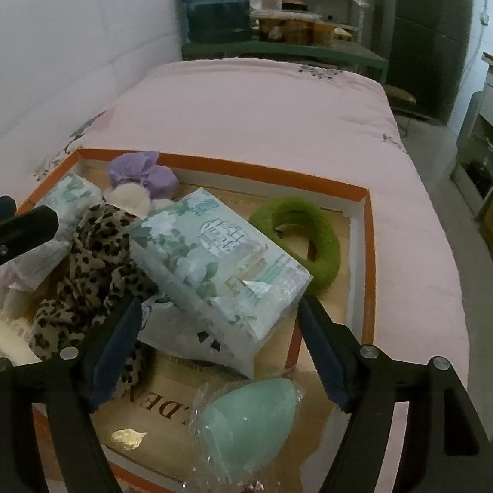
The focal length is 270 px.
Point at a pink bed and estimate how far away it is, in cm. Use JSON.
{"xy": [270, 119], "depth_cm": 34.1}
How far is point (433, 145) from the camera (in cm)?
133.0
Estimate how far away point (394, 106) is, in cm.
150.0
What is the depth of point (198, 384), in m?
0.13
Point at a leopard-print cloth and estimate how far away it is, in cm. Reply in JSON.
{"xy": [89, 261], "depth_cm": 13.5}
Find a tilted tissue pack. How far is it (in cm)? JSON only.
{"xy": [218, 261], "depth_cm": 10.9}
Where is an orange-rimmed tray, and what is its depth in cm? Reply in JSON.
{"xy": [366, 235], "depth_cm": 17.0}
